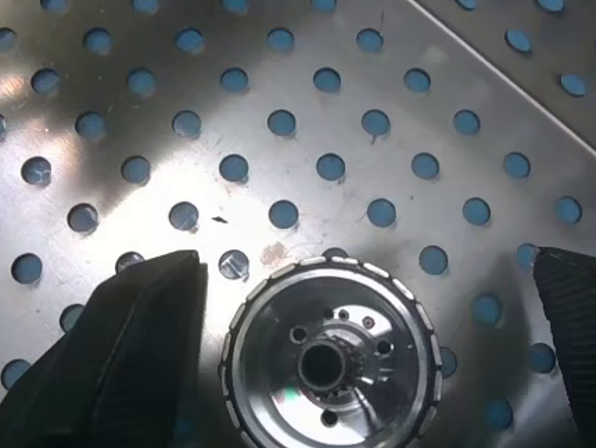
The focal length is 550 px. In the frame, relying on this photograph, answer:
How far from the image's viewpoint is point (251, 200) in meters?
0.113

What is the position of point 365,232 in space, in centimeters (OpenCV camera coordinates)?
(1.4, 0.2, 11.2)

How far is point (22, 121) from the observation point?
0.380ft

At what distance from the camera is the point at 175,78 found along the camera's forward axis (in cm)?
11.9

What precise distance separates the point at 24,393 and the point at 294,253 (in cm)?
5.8

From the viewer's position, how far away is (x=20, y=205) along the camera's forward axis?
112 millimetres

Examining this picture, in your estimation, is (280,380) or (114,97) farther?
(114,97)

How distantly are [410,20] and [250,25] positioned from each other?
0.121 ft

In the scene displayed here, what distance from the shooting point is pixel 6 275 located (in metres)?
0.109

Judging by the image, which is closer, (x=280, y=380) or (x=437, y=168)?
(x=280, y=380)

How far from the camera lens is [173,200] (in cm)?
11.3

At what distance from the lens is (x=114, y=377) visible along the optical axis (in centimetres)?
6.6

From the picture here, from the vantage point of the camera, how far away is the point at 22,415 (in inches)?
2.39

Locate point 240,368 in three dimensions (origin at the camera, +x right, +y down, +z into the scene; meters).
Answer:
(-0.009, 0.023, 0.088)

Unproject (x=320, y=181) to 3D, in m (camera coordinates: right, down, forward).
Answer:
(0.005, -0.009, 0.114)

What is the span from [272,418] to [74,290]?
49 mm

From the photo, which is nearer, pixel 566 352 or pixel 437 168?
pixel 566 352

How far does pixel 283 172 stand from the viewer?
0.114 m

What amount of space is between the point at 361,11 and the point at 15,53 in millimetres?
78

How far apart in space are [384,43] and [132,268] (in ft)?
0.244

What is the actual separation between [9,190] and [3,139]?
0.038 ft
